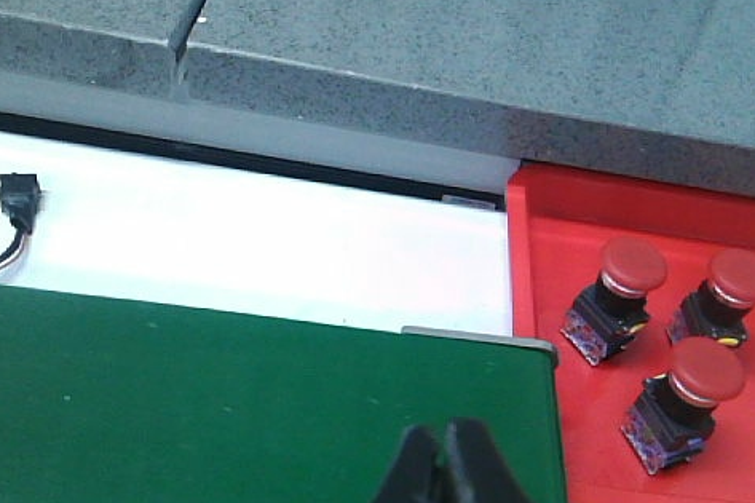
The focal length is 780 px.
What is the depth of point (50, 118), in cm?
51.7
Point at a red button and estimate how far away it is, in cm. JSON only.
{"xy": [632, 264], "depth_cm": 42.9}
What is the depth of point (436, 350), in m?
0.375
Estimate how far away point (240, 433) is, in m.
0.329
